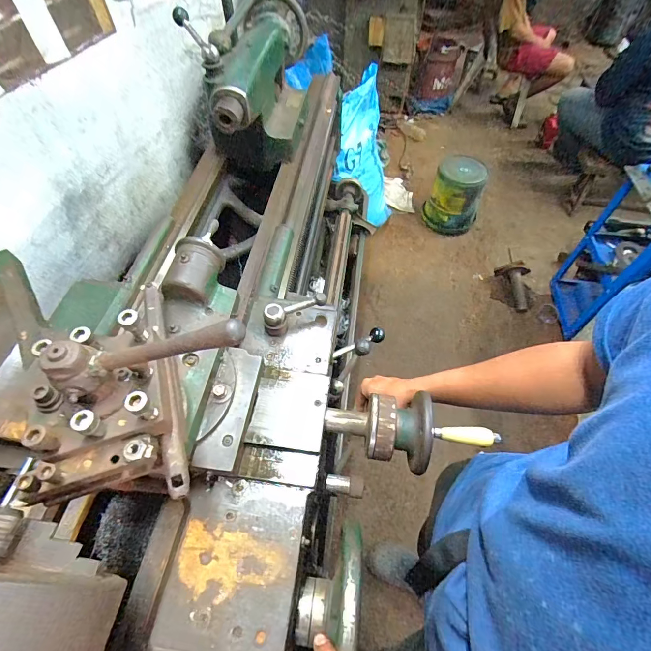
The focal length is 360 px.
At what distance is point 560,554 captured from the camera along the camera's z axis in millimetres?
255

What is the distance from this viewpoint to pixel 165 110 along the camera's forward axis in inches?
66.50

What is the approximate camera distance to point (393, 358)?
64.28 inches

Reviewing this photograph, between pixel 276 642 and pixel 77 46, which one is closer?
pixel 276 642

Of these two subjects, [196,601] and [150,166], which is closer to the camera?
[196,601]

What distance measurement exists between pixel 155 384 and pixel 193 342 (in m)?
0.123

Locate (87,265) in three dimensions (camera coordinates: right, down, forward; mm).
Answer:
(-1036, -263, 1585)

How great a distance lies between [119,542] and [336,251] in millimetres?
893

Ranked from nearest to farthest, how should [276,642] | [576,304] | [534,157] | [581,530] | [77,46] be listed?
1. [581,530]
2. [276,642]
3. [77,46]
4. [576,304]
5. [534,157]

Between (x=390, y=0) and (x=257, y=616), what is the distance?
255.5cm

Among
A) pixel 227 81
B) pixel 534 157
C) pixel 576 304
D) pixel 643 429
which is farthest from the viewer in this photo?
pixel 534 157

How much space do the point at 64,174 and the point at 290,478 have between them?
1.500 m

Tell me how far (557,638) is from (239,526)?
33.0 centimetres

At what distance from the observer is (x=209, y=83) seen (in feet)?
2.443

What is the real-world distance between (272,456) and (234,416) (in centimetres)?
7.3

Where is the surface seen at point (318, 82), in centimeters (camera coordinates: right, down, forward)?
(-1.8, -66.5, 99.6)

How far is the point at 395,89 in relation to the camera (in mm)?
2422

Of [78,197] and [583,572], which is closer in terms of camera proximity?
[583,572]

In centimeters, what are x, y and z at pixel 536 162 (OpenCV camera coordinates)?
(135.0, -104.5, 232.5)

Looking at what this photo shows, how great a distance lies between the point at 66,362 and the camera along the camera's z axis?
0.301 meters

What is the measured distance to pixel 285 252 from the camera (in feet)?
2.352

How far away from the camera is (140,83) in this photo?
4.982 ft

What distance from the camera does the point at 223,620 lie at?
15.40 inches
